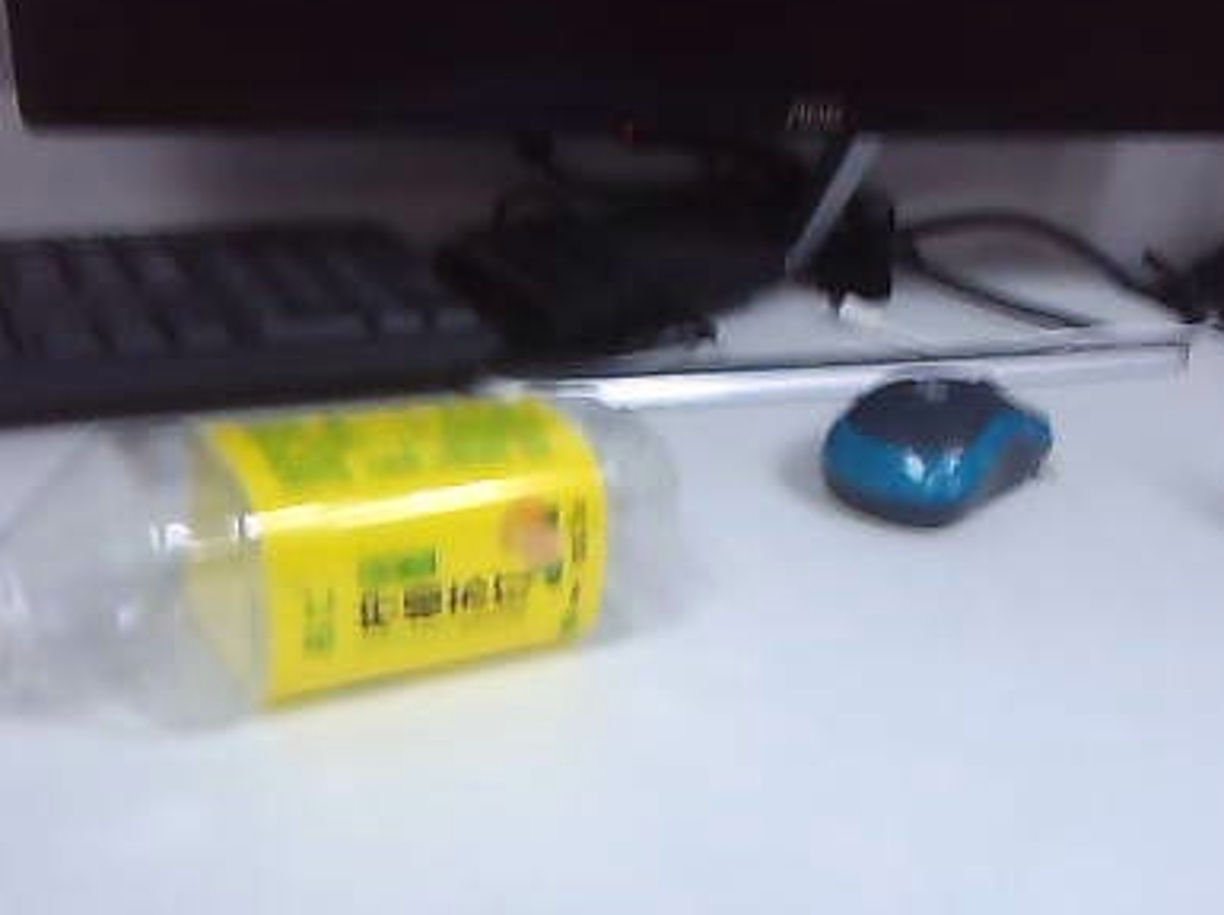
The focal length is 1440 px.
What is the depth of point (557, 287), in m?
0.542
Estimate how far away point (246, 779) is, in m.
0.314
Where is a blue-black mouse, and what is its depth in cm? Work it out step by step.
Pixel: (923, 449)
Opposite edges: (936, 379), (936, 525)
Size in pixels = 525 - 379 = 146 px
Actual size ≈ 4.9 cm
Depth = focal length × actual size / size in pixels = 1440 × 4.9 / 146 = 48.3 cm
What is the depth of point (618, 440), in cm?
35.8
